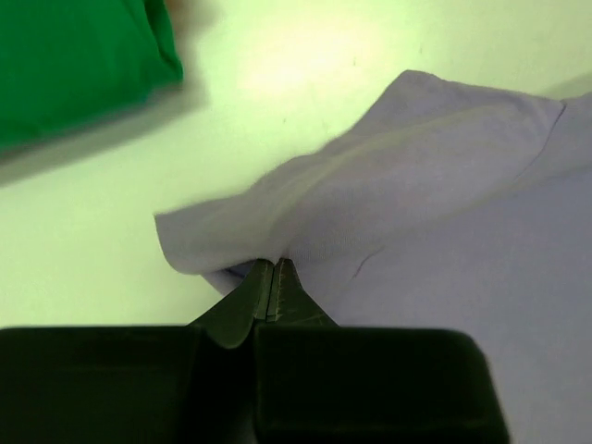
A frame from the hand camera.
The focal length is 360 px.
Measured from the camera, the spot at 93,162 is 0.246 m away.
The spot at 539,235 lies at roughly 0.241 m from the camera.
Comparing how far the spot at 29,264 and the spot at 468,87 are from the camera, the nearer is the spot at 468,87.
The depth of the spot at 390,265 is 0.244 m.
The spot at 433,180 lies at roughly 0.215 m from the camera.
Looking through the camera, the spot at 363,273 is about 0.244 m away.
